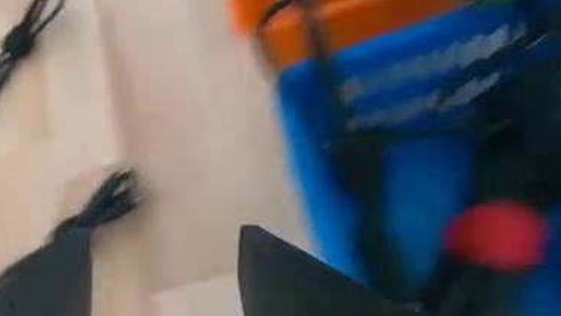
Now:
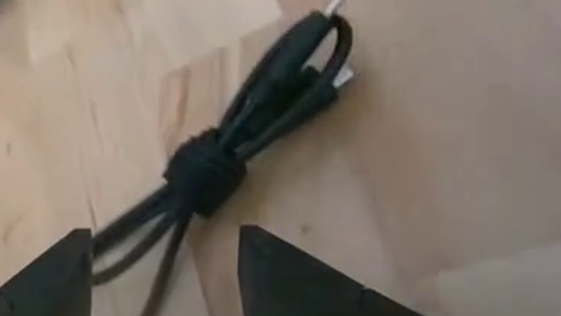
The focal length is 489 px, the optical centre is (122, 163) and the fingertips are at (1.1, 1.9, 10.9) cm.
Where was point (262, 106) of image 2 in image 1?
[97, 206]
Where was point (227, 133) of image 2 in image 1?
[81, 218]
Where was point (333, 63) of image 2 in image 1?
[130, 192]
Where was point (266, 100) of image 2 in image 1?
[100, 203]
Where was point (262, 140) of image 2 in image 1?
[94, 224]
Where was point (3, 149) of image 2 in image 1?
out of view
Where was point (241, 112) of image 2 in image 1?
[89, 208]
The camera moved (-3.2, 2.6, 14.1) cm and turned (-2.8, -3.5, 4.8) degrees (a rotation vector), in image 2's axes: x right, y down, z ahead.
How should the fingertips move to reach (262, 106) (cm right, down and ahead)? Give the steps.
Same point in image 1: (97, 206)
Lens distortion: small
Corrected for the turn = (97, 206) rotated by (2.8, 3.5, -4.8) degrees = (130, 183)
Shift in x = 130 - 262 = -132 px
Pixels from centre = 130 - 122 = 8 px
Depth = (focal length × move right - pixels from centre × move ahead) / shift = (489 × (-3.2) - 8 × 14.1) / (-132) = (-1564.8 - 112.8) / (-132) = -1677.6 / (-132) = 12.7 cm
Right of the camera = (x - centre x) × depth / focal length = (262 - 122) × 12.7 / 489 = 3.6 cm
Down from the camera = (y - centre y) × depth / focal length = (106 - 163) × 12.7 / 489 = -1.5 cm
Offset = (right, down, depth) - fingertips = (3.6, -1.5, 12.7) - (1.1, 1.9, 10.9) = (2.5, -3.4, 1.8) cm
Between the fingers? no
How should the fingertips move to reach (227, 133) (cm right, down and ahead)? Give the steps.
Same point in image 1: (81, 218)
Lens distortion: small
Corrected for the turn = (81, 218) rotated by (2.8, 3.5, -4.8) degrees = (115, 196)
Shift in x = 115 - 227 = -112 px
Pixels from centre = 115 - 122 = -7 px
Depth = (focal length × move right - pixels from centre × move ahead) / shift = (489 × (-3.2) - (-7) × 14.1) / (-112) = (-1564.8 - (-98.7)) / (-112) = -1466.1 / (-112) = 13.1 cm
Right of the camera = (x - centre x) × depth / focal length = (227 - 122) × 13.1 / 489 = 2.8 cm
Down from the camera = (y - centre y) × depth / focal length = (133 - 163) × 13.1 / 489 = -0.8 cm
Offset = (right, down, depth) - fingertips = (2.8, -0.8, 13.1) - (1.1, 1.9, 10.9) = (1.7, -2.7, 2.2) cm
Between the fingers? no
